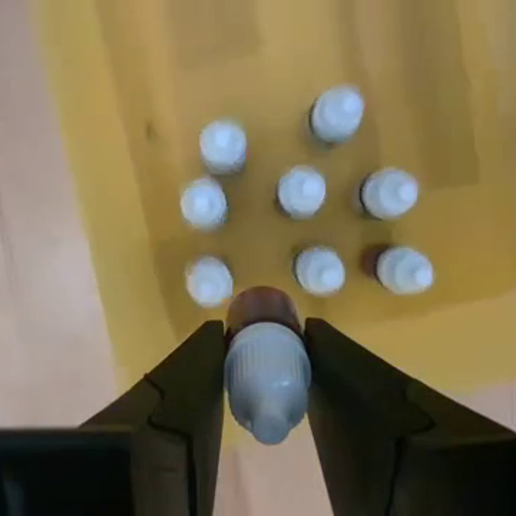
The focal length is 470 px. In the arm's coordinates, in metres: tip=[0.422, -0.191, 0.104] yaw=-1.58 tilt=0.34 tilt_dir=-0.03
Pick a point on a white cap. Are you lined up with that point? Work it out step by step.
White cap: at (268, 367)
Where the gripper would land: (268, 343)
Offset right in the image ~ -0.002 m
Offset up in the image ~ 0.001 m
Image right, in the arm's axes = (cos(yaw), sin(yaw)) = (cos(-1.58), sin(-1.58)) = (-0.009, -1.000)
Image up, in the arm's axes = (-sin(yaw), cos(yaw)) = (1.000, -0.009)
Move = offset right * image right + offset up * image up = -0.002 * (-0.009, -1.000) + 0.001 * (1.000, -0.009) = (0.001, 0.002) m
Goal = tip + move = (0.422, -0.191) + (0.001, 0.002) = (0.423, -0.189) m
Distance to move = sqrt(0.001**2 + 0.002**2) = 0.002 m
Lined up (within 0.02 m)? 0.002 < 0.02, so yes
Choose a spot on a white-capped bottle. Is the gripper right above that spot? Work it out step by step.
White-capped bottle: at (303, 185)
Where the gripper would land: (268, 343)
Offset right in the image ~ 0.019 m
Offset up in the image ~ 0.047 m
Image right, in the arm's axes = (cos(yaw), sin(yaw)) = (cos(-1.58), sin(-1.58)) = (-0.009, -1.000)
Image up, in the arm's axes = (-sin(yaw), cos(yaw)) = (1.000, -0.009)
Move = offset right * image right + offset up * image up = 0.019 * (-0.009, -1.000) + 0.047 * (1.000, -0.009) = (0.047, -0.019) m
Goal = tip + move = (0.422, -0.191) + (0.047, -0.019) = (0.469, -0.210) m
Distance to move = sqrt(0.047**2 + (-0.019)**2) = 0.051 m
Lined up (within 0.02 m)? 0.051 >= 0.02, so no
